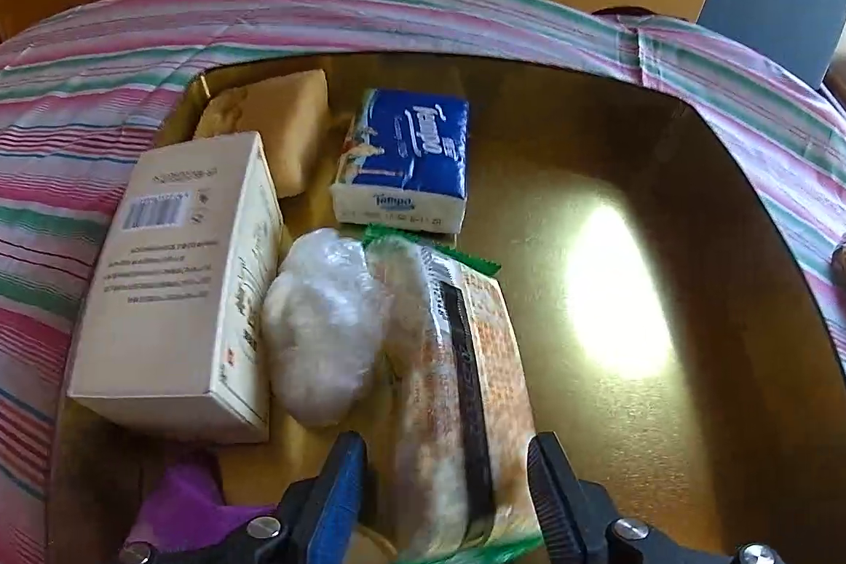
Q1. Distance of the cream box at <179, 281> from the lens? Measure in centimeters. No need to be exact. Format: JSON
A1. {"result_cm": 11}

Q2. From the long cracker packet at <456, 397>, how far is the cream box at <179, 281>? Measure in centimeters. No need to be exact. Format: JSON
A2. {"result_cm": 8}

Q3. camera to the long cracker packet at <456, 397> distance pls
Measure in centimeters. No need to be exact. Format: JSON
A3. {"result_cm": 12}

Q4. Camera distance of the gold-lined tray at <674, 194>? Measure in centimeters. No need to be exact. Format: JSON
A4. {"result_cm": 24}

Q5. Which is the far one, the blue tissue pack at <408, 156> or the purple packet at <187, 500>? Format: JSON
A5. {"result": "blue tissue pack"}

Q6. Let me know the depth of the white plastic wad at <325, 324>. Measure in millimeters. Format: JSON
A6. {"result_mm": 129}

